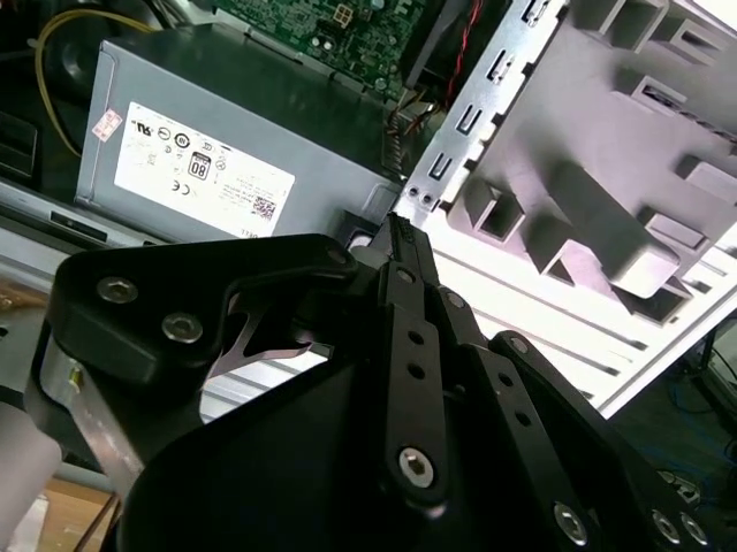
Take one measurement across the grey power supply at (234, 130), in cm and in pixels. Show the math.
Actual size ≈ 16.6 cm
Edge pixels: (85, 140), (383, 122)
Size in the image = √((383 - 85)² + (140 - 122)²) = 299 px
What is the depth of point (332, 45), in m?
0.31
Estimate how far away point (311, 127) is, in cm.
21.7
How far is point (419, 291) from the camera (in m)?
0.12
